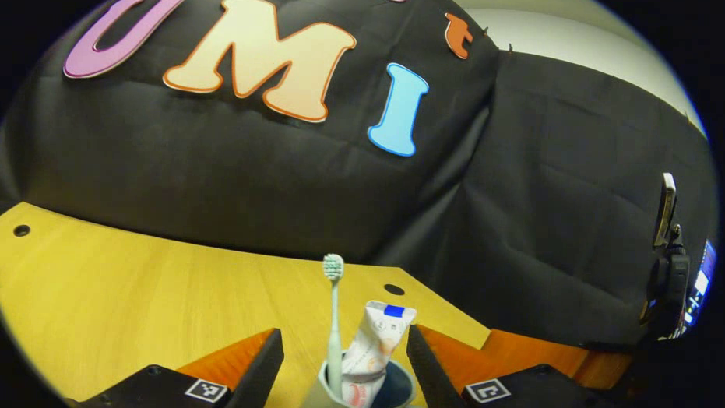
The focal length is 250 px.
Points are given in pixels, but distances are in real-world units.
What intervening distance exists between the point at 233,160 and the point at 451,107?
66.7 cm

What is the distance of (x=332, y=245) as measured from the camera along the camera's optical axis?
62.1 centimetres

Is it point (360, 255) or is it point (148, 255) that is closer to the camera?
point (148, 255)

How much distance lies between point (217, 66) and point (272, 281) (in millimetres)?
499

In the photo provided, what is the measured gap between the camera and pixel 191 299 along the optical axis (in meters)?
0.268

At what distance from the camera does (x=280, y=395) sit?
17.5 centimetres

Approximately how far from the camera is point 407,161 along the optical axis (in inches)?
26.84

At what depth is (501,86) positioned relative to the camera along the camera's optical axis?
2.551ft

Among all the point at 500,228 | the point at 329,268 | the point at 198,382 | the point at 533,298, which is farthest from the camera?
the point at 500,228

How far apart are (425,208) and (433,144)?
0.227 metres

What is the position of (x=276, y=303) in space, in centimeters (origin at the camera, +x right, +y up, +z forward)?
(-13.7, -18.0, 35.4)

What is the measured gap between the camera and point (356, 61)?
523 mm

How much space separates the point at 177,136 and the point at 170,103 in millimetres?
83

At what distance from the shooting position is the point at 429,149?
71.4 cm

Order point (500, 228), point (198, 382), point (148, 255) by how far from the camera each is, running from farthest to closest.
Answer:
point (500, 228) > point (148, 255) > point (198, 382)

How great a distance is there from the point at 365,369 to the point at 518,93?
1.018 meters

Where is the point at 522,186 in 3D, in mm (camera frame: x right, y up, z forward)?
(495, 72, 659)

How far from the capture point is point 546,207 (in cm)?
57.4

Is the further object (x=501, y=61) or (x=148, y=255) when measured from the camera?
(x=501, y=61)

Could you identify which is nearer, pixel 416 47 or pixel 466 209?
pixel 416 47

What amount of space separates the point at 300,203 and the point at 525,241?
63.1 cm

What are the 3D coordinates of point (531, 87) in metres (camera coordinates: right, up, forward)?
(0.628, 0.505, 0.669)

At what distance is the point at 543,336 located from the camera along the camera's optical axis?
468 millimetres
